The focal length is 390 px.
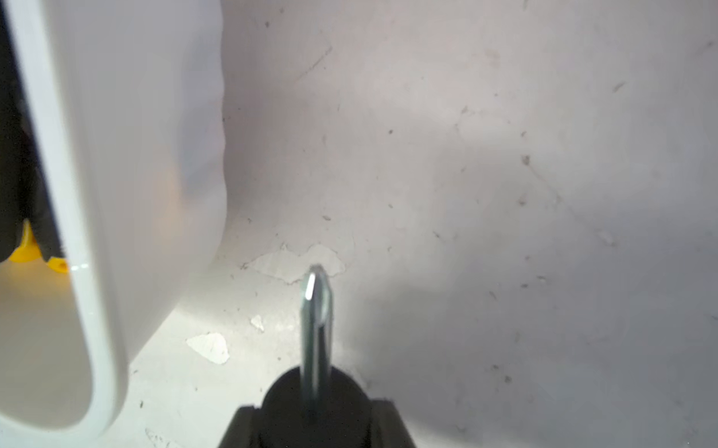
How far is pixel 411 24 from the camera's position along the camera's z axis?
11.5 centimetres

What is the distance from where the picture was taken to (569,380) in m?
0.114

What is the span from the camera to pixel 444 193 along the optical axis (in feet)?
0.385

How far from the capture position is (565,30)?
108 mm

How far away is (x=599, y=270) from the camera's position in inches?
4.37

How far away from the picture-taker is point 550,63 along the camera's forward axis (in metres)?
0.110

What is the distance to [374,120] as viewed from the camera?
119mm

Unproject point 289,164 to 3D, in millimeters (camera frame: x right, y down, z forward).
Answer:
(-24, -19, 126)

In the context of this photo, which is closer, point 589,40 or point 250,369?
point 589,40

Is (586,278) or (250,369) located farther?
(250,369)

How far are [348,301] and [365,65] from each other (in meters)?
0.069

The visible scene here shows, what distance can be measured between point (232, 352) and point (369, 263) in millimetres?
60

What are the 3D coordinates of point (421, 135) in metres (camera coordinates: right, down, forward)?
(0.018, -0.025, 0.117)

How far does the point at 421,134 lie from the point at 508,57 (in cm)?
3.0

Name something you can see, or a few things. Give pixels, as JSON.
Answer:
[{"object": "black-handled screwdriver", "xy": [314, 321]}]

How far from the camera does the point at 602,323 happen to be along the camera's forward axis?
0.112m

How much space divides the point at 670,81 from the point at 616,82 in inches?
0.44
